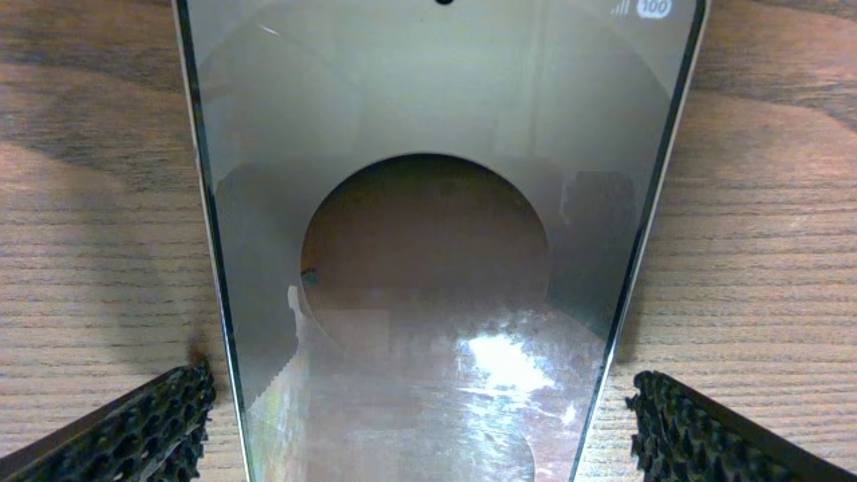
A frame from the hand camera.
- how much do we translate the arm in the plane normal to the approach direction to target the phone at (442, 268)
Report lengths in cm. Positive means left and up.
= -0.3, 2.9
- Can you tell how far the phone at (442, 268) is from the camera (cm)?
= 8.7
